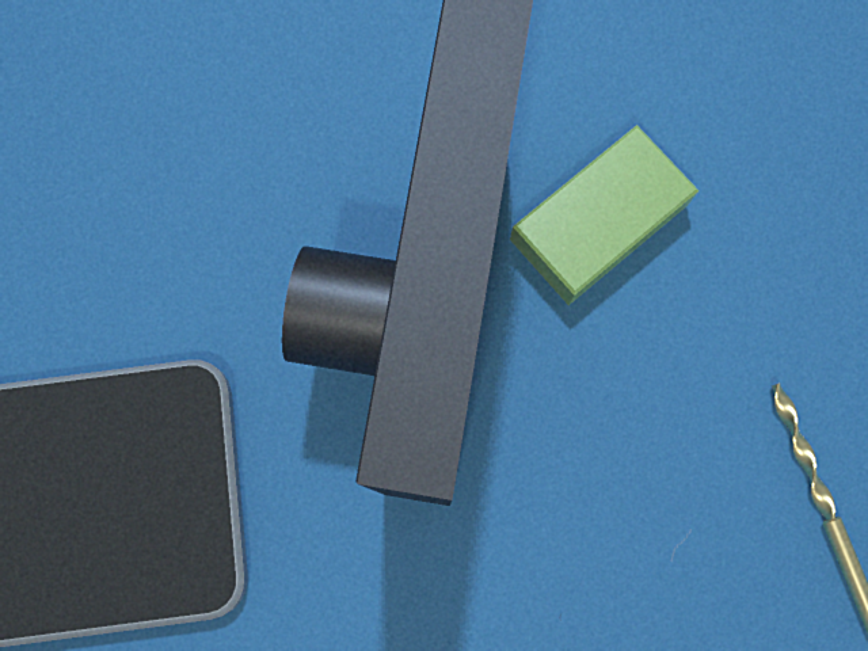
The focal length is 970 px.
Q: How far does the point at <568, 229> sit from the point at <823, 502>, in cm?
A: 11
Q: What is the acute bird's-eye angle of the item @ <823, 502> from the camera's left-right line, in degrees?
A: 71
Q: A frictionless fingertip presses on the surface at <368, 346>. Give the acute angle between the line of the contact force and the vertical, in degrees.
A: 41
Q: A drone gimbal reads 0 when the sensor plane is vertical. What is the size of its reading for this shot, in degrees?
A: 79
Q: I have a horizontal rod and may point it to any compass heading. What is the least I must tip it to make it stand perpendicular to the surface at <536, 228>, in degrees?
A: 90
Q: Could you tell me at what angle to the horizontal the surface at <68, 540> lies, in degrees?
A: 0
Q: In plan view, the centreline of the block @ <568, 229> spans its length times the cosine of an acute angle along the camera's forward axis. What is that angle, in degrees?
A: 53
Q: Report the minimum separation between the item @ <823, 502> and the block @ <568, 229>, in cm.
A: 6
